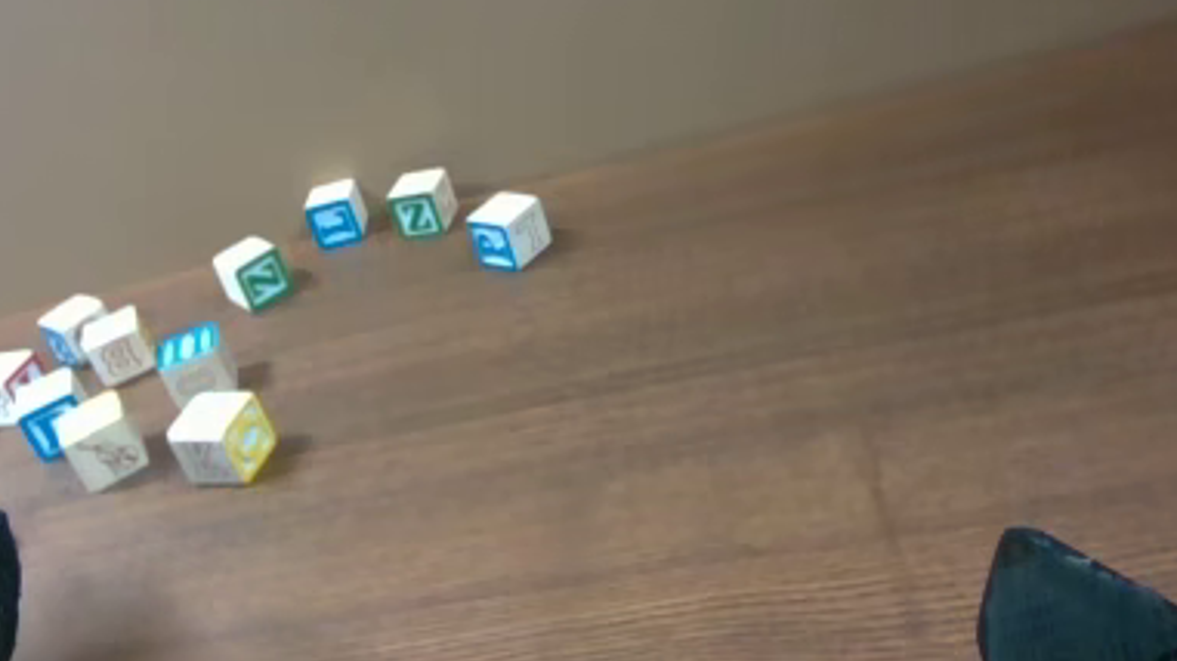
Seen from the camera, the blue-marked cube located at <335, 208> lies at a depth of 0.621 metres.
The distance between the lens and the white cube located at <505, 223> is 0.527 metres.
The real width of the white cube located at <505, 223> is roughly 0.040 metres.
